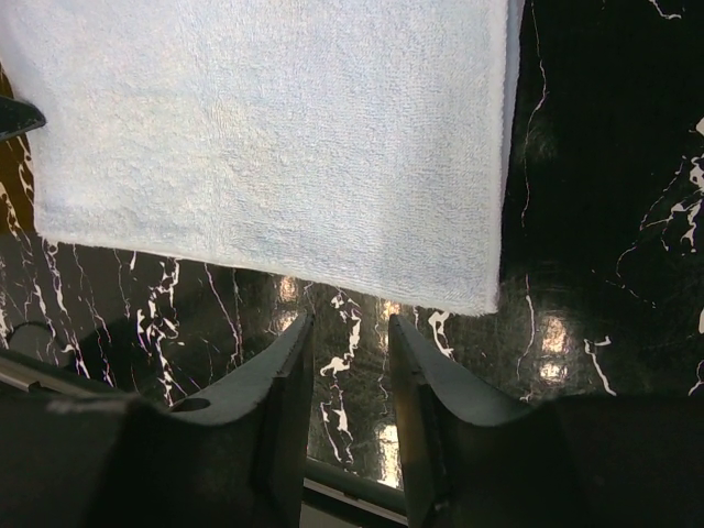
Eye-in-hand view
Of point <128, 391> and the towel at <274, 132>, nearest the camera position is the towel at <274, 132>.
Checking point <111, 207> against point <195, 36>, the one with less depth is point <195, 36>.
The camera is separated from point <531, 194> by 18.7 cm.
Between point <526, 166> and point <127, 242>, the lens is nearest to point <526, 166>.
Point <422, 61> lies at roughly 18.3 cm from the camera.
